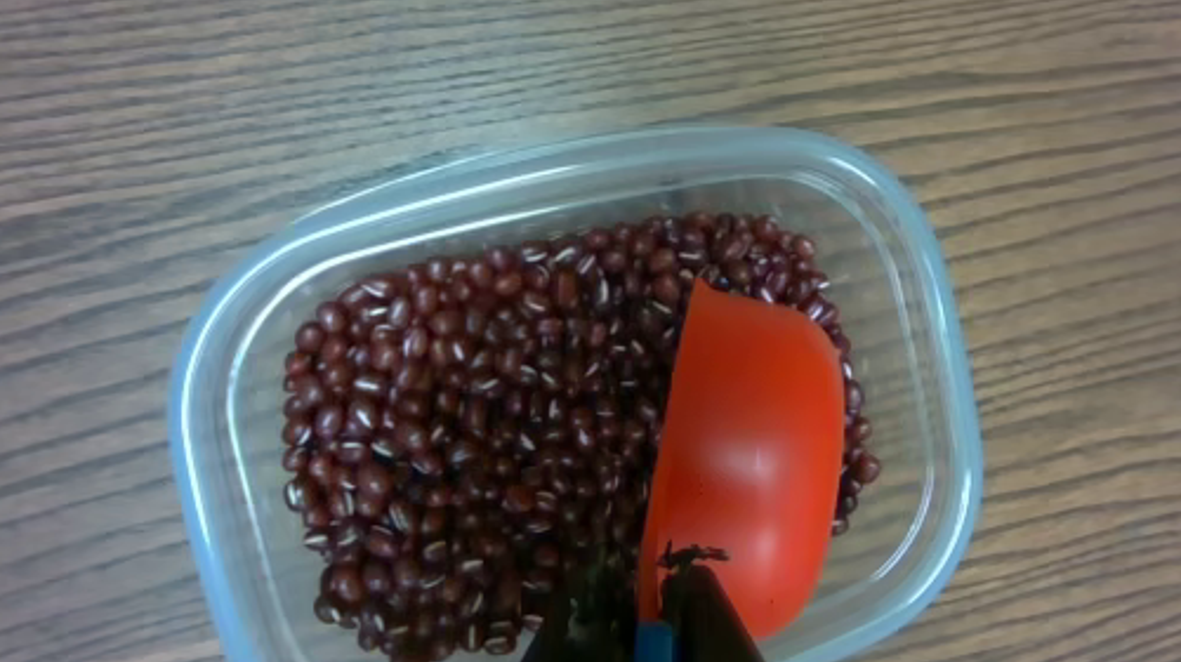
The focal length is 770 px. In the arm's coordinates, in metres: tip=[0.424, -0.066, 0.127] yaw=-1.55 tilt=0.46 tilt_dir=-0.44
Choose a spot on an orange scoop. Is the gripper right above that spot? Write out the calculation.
Orange scoop: pixel (753, 432)
Where the gripper would land: (585, 463)
Error right in the picture ≈ 0.020 m
Error up in the picture ≈ 0.017 m
Picture right, in the arm's axes = (cos(yaw), sin(yaw)) = (cos(-1.55), sin(-1.55)) = (0.021, -1.000)
Picture up, in the arm's axes = (-sin(yaw), cos(yaw)) = (1.000, 0.021)
Move = error right · picture right + error up · picture up = 0.020 · (0.021, -1.000) + 0.017 · (1.000, 0.021) = (0.017, -0.020) m
Goal = tip + move = (0.424, -0.066) + (0.017, -0.020) = (0.441, -0.086) m
Length of the move = √(0.017² + (-0.020)²) = 0.026 m
Lined up (within 0.02 m)? 0.026 ≥ 0.02, so no
